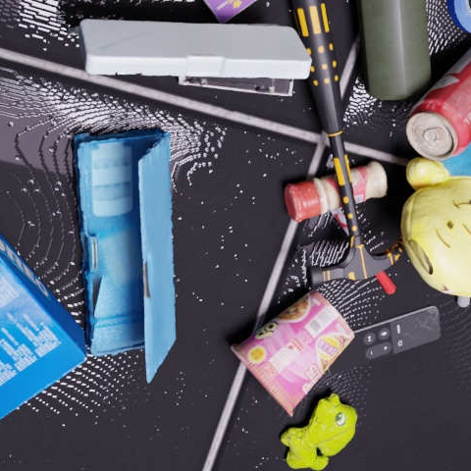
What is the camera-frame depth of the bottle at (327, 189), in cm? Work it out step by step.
Opposite edges: (285, 205), (386, 178)
Real size across the view ≈ 11.2 cm
Size in pixels = √((386 − 285)² + (205 − 178)²) = 105 px
Focal length ≈ 900 px
Distance from the camera = focal length × real size ÷ size in pixels = 900 × 11.2 ÷ 105 = 96.0 cm
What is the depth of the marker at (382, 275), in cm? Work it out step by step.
Opposite edges: (336, 211), (394, 293)
Real size across the view ≈ 11.4 cm
Size in pixels = √((394 − 336)² + (293 − 211)²) = 100 px
Distance from the camera = focal length × real size ÷ size in pixels = 900 × 11.4 ÷ 100 = 102.6 cm
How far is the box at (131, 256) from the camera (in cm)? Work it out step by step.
Opposite edges: (139, 129), (148, 382)
Real size across the view ≈ 24.4 cm
Size in pixels = √((148 − 139)² + (382 − 129)²) = 253 px
Distance from the camera = focal length × real size ÷ size in pixels = 900 × 24.4 ÷ 253 = 86.8 cm
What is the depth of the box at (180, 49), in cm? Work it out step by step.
Opposite edges: (82, 46), (307, 52)
Real size across the view ≈ 20.3 cm
Size in pixels = √((307 − 82)² + (52 − 46)²) = 225 px
Distance from the camera = focal length × real size ÷ size in pixels = 900 × 20.3 ÷ 225 = 81.2 cm
